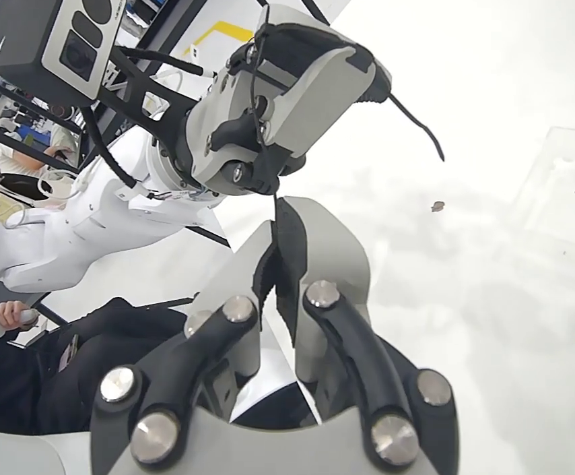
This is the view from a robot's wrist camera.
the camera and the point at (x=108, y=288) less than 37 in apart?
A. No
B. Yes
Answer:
A.
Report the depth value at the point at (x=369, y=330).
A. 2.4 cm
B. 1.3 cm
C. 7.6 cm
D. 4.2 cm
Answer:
C.
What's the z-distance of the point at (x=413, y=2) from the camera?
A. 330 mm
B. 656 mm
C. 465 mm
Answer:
C.
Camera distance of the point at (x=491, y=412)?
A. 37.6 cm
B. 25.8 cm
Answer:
B.
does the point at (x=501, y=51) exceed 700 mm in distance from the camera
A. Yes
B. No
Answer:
B.
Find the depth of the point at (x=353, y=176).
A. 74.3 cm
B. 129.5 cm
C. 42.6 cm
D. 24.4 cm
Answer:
C.
